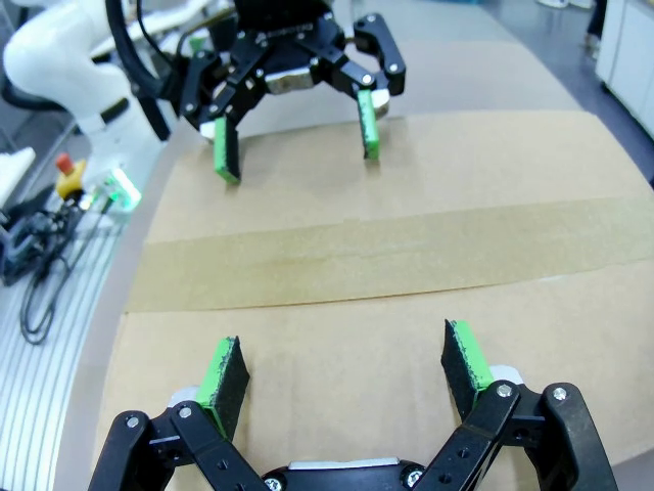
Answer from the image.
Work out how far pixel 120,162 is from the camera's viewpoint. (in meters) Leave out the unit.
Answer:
0.434
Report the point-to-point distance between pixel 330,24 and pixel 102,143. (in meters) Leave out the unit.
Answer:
0.364
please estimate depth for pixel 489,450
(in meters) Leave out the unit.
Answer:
0.073
